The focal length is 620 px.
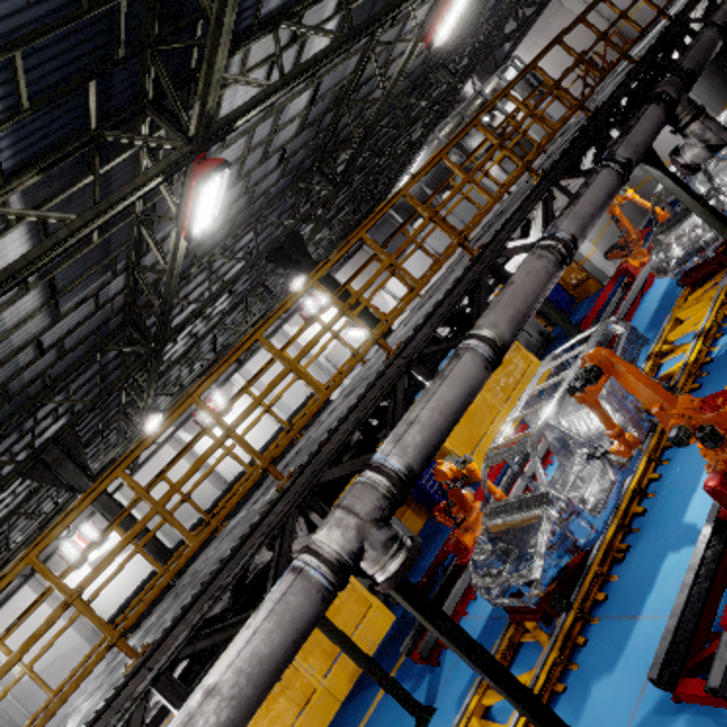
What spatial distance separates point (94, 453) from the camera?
23.4 meters

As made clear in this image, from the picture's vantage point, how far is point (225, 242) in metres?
16.7

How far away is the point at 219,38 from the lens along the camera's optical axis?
6803mm

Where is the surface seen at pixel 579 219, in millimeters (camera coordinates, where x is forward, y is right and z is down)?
(8321, 2790, -1905)

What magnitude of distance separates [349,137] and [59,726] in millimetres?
17311

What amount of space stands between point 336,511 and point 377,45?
12592 millimetres

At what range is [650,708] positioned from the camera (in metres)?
6.61

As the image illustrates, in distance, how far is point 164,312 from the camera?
517 inches

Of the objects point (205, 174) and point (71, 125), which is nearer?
point (71, 125)

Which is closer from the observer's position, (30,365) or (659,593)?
(659,593)

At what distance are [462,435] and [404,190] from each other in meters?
9.02

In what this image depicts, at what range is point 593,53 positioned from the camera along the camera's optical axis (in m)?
24.6

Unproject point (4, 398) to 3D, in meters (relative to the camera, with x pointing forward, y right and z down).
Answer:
(12.34, -7.41, 0.71)

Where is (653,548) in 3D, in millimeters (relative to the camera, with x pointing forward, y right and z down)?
(8421, 3677, 2351)

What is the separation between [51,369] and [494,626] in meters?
10.1

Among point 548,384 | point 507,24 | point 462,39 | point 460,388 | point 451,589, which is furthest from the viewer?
point 507,24

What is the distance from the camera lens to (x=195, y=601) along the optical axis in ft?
18.1

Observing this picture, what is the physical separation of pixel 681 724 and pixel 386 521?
3317 mm

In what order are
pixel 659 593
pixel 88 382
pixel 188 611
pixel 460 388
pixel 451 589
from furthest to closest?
pixel 88 382, pixel 451 589, pixel 659 593, pixel 460 388, pixel 188 611

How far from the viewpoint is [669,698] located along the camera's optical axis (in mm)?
6511

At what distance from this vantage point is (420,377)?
23.6 ft

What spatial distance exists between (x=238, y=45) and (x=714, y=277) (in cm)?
1001
